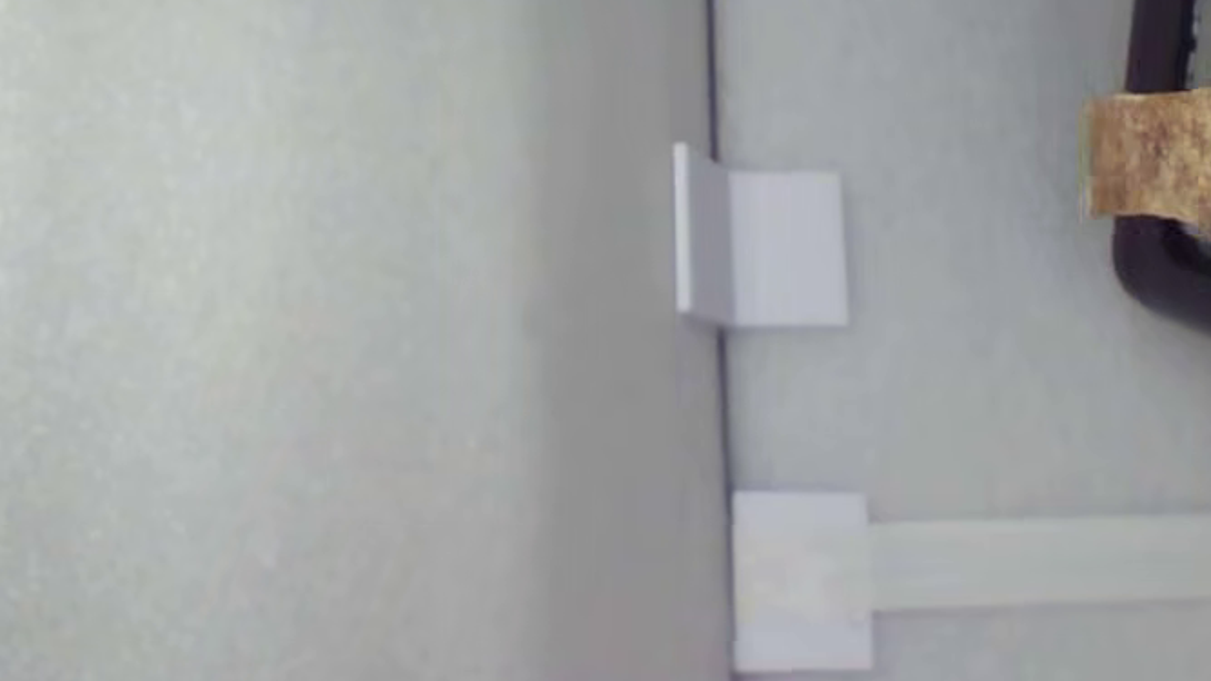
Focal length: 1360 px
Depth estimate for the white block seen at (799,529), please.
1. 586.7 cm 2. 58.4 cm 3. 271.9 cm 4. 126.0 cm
2
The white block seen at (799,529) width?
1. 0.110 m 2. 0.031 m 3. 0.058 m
3
